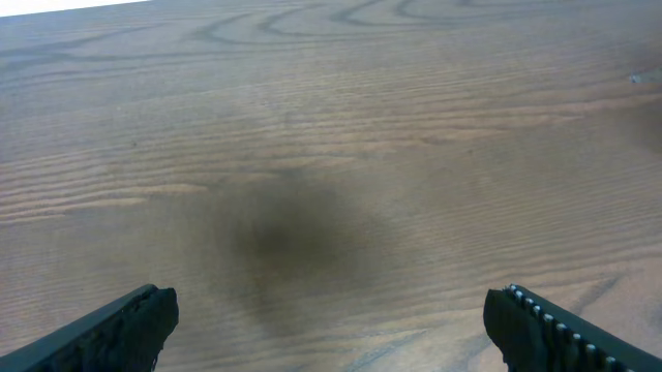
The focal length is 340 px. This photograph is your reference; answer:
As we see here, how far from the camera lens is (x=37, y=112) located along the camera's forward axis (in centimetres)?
39.1

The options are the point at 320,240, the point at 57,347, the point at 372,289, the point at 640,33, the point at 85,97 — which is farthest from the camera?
the point at 640,33

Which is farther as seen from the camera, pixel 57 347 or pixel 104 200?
pixel 104 200

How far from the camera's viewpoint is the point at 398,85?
16.70 inches

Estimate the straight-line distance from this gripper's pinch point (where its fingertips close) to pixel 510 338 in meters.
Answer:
0.047

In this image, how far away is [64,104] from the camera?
397mm

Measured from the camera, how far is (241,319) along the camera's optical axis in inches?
11.25

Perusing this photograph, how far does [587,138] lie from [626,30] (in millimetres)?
242

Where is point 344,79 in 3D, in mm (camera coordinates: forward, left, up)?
(427, -14, 136)

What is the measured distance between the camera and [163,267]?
30.5 cm

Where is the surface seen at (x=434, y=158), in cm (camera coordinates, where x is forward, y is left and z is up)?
(37.2, -11.2, 3.1)

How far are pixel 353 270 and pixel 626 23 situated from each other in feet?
1.845

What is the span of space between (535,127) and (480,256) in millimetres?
187

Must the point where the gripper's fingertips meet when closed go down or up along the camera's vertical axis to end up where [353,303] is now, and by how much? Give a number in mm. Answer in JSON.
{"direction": "down", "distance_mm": 69}

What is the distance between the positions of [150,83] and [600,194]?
53.5 centimetres

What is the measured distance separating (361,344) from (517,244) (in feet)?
0.588

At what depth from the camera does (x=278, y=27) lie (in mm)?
474

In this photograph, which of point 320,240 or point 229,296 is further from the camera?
point 320,240

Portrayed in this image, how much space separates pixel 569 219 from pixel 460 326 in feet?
0.542

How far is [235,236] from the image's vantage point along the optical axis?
32.2cm

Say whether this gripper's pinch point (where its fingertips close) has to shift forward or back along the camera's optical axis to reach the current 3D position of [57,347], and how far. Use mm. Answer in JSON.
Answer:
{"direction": "back", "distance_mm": 35}

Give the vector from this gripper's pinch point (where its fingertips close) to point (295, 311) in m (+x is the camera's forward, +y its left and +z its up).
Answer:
(0.195, 0.032, -0.075)

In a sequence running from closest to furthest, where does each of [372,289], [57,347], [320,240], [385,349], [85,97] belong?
[57,347] → [385,349] → [372,289] → [320,240] → [85,97]

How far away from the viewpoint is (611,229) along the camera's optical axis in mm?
335

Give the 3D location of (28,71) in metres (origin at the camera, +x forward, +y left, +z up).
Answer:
(0.422, 0.387, 0.145)

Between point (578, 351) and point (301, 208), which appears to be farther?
point (301, 208)

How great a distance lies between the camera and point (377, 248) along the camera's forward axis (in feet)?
1.049
